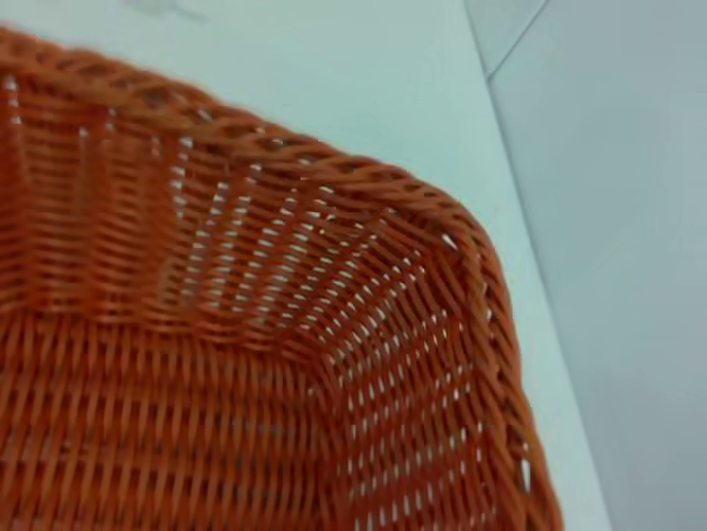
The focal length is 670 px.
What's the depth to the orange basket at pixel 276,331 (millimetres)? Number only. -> 297
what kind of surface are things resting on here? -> a plain white surface
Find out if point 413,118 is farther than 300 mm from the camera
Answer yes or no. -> yes
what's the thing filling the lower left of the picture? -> a woven wicker-style basket
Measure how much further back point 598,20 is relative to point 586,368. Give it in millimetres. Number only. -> 69
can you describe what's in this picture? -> a close-up looking down into an empty reddish-orange woven basket sitting on a white surface.
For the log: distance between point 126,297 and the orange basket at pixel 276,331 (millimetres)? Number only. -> 65
